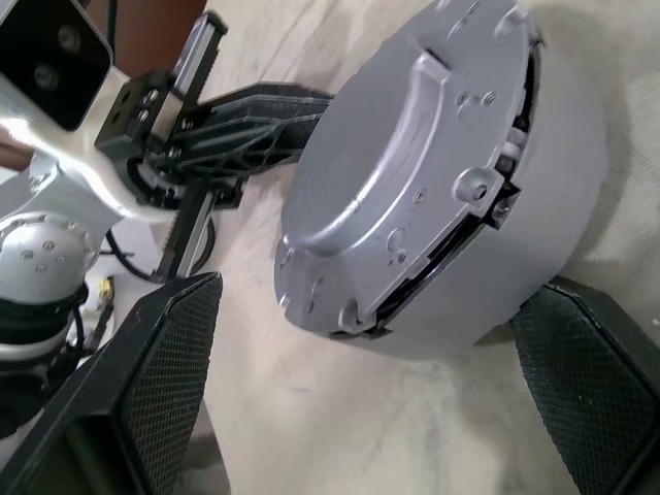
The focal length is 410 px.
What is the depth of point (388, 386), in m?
0.133
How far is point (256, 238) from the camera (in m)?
0.242
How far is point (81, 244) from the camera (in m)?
0.212
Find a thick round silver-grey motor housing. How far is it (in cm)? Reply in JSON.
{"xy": [452, 170], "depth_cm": 7.3}
